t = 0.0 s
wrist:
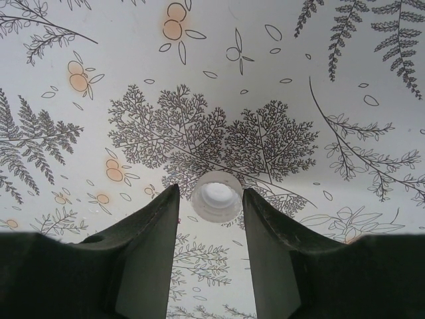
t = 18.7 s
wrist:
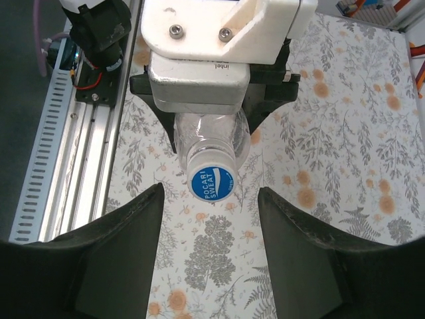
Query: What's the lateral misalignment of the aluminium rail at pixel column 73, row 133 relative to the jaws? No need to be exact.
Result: Left: 25 cm.
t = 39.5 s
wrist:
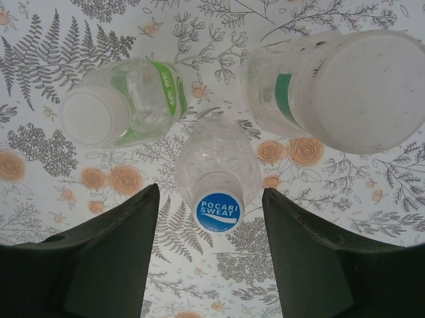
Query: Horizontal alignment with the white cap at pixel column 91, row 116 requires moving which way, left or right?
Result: Left.
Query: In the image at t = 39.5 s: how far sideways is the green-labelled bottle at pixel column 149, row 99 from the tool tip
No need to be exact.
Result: Left: 4 cm.
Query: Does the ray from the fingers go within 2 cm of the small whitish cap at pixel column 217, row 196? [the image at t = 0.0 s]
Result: Yes.
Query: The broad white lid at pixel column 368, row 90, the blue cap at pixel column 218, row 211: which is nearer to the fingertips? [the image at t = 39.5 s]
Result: The blue cap.
